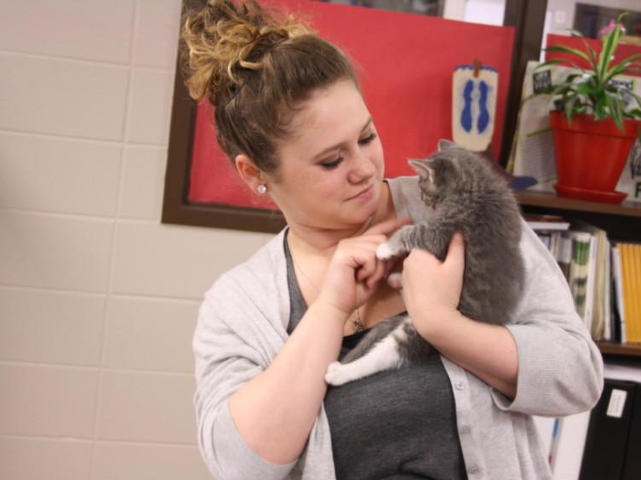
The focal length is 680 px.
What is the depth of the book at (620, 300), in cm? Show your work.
Opposite edges: (615, 245), (622, 343)
True size ≈ 33.4 cm
Size in the image = √((622 - 615)² + (343 - 245)²) = 98 px
Distance = focal length · true size / size in the image = 680 · 33.4 / 98 = 231.8 cm
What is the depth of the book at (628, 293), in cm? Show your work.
Opposite edges: (624, 245), (631, 343)
True size ≈ 33.4 cm
Size in the image = √((631 - 624)² + (343 - 245)²) = 98 px
Distance = focal length · true size / size in the image = 680 · 33.4 / 98 = 231.8 cm
